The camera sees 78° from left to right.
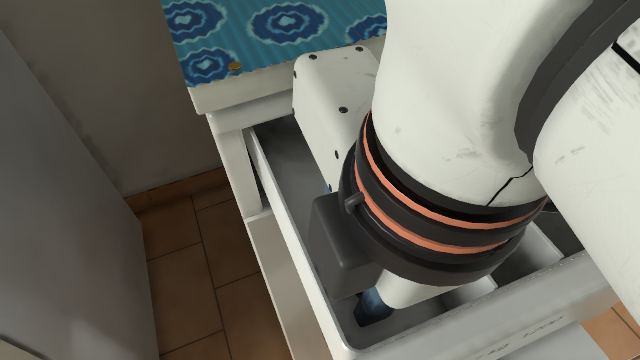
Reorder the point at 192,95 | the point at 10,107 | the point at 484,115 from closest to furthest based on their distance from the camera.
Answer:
the point at 484,115
the point at 192,95
the point at 10,107

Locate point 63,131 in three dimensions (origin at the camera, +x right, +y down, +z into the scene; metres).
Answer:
(-0.545, -0.103, 0.840)

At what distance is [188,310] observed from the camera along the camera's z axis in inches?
41.52

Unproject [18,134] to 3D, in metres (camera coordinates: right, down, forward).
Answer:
(-0.492, -0.074, 0.645)

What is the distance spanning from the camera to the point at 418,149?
99 millimetres

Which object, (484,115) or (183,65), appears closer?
(484,115)

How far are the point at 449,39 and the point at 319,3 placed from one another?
239 millimetres

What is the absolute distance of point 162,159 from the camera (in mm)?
1170

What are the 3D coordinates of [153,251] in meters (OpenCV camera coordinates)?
(-0.495, 0.213, 1.176)

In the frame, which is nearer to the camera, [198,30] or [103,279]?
[198,30]

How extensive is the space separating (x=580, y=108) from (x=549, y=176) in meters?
0.013

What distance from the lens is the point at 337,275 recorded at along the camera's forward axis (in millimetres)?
144

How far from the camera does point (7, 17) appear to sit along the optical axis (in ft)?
2.551

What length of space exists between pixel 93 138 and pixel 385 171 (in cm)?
110.5

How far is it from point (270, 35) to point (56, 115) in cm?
77.9

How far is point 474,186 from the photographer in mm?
98

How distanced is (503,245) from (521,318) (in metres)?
0.081

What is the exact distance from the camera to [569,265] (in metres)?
0.204

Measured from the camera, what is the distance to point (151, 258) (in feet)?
3.811

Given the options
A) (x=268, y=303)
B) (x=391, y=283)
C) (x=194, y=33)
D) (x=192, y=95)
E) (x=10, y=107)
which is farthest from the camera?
(x=268, y=303)

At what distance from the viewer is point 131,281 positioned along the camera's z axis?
93.9cm

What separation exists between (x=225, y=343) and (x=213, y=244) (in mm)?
298

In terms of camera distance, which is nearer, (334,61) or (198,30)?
(334,61)
